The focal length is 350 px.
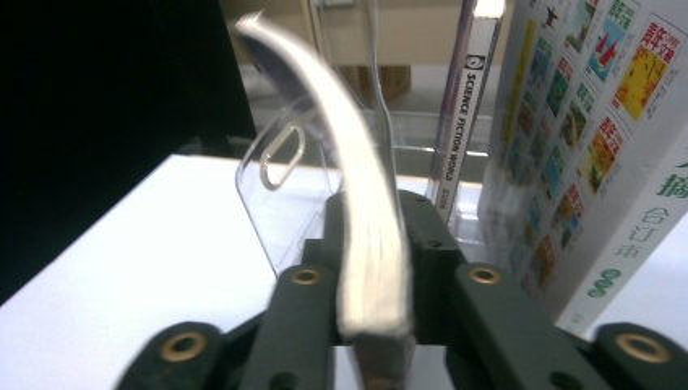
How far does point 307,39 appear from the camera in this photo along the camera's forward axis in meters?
1.595

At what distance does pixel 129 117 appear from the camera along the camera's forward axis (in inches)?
54.03

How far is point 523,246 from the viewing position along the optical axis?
0.233 meters

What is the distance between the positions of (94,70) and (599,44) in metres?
1.494

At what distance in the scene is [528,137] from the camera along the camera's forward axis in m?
0.236

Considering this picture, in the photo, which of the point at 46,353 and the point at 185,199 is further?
the point at 185,199

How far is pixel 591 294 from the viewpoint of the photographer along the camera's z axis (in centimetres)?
15.6

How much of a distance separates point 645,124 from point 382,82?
1929 mm

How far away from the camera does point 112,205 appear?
137.5 cm

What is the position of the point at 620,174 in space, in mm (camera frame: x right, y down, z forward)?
(104, -8, 131)

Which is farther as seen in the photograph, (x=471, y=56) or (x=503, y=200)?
(x=503, y=200)

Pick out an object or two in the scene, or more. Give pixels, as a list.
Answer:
- held magazine (369, 236)

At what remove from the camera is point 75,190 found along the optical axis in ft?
4.013

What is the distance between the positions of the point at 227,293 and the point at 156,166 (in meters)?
1.394

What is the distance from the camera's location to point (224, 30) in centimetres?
128.1

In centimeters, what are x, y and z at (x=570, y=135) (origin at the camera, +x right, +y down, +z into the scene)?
(11.3, -3.0, 17.6)

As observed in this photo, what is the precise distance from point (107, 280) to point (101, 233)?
0.094m

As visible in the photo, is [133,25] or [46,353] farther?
[133,25]
